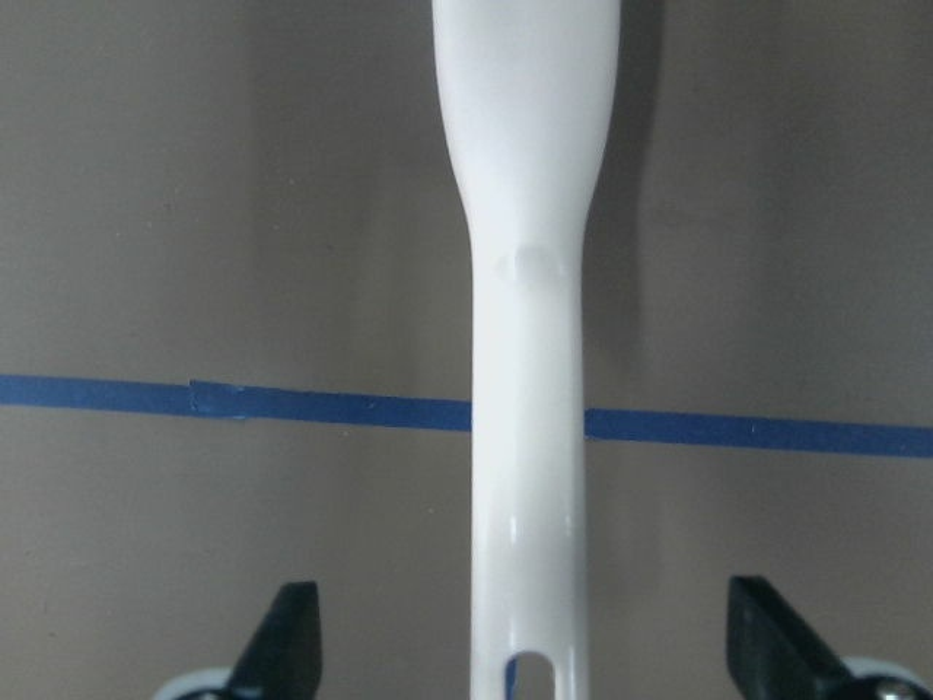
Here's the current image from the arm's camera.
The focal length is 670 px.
Query: Need depth of the white brush handle at (526, 66) from the camera.
Result: 133 millimetres.
Query: Tell me whether the hand should shift up or down, as the wrist camera sees it, to point at the white brush handle at (526, 66).
Result: Up.
